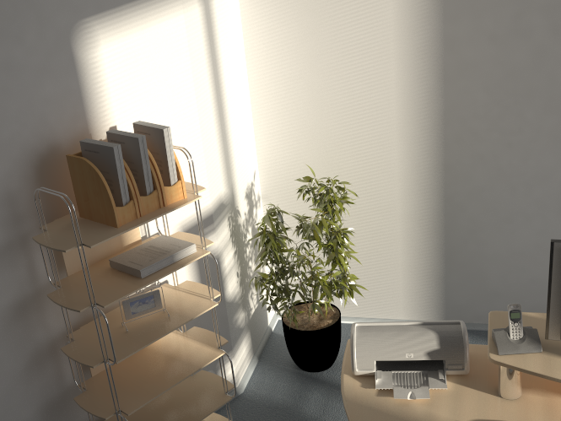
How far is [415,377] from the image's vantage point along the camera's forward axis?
9.27 ft

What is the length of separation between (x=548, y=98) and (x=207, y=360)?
2153 mm

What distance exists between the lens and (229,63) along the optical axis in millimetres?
3908

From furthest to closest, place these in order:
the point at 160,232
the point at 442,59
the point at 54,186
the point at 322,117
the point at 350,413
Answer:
the point at 322,117
the point at 442,59
the point at 160,232
the point at 54,186
the point at 350,413

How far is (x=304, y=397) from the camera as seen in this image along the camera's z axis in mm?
3972

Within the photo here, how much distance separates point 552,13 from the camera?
371cm

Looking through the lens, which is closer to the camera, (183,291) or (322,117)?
(183,291)

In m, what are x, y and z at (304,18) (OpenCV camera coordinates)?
(0.13, -1.01, 4.01)

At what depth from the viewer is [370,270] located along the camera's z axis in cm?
449

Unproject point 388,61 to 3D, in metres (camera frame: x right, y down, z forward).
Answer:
(0.56, -0.78, 3.99)

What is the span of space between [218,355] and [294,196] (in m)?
1.40

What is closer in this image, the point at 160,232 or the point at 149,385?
the point at 149,385

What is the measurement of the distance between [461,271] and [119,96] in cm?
225

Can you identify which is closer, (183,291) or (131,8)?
(131,8)

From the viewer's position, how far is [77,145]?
9.92 feet

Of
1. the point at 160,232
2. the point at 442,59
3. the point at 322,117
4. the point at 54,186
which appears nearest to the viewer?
the point at 54,186

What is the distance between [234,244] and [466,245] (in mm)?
1317

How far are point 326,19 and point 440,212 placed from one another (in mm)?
1229

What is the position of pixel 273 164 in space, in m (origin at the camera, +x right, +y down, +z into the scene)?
(-0.04, -0.27, 4.37)

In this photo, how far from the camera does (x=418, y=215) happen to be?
4278 millimetres

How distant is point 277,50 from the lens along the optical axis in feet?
13.5

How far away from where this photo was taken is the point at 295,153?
4.31m

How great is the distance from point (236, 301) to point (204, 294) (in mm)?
773
